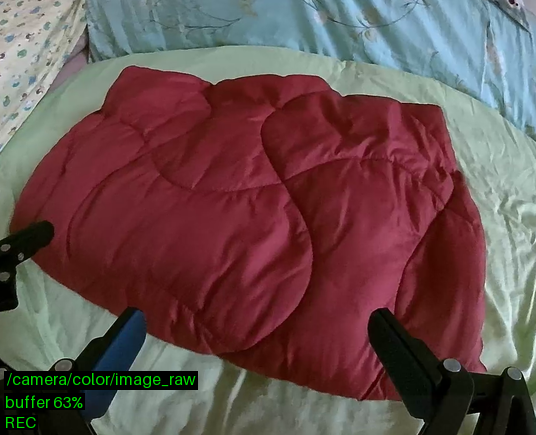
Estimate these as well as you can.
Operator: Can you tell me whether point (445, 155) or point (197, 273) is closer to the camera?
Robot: point (197, 273)
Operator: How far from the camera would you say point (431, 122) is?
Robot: 9 inches
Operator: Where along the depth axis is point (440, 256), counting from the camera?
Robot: 6 inches
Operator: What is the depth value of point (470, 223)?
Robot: 7 inches
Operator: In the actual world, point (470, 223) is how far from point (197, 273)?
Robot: 8 inches
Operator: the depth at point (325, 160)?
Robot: 8 inches
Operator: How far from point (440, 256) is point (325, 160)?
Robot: 4 inches
